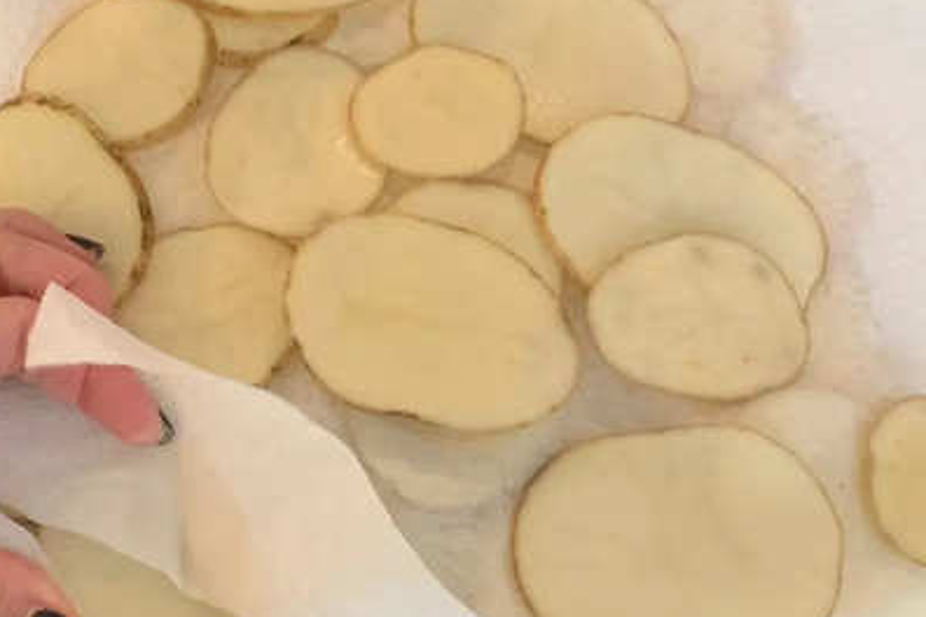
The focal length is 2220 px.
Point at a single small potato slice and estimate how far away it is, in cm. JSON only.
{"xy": [679, 552], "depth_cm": 52.8}
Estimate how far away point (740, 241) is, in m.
0.566
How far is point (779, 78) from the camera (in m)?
0.600
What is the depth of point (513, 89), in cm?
57.9
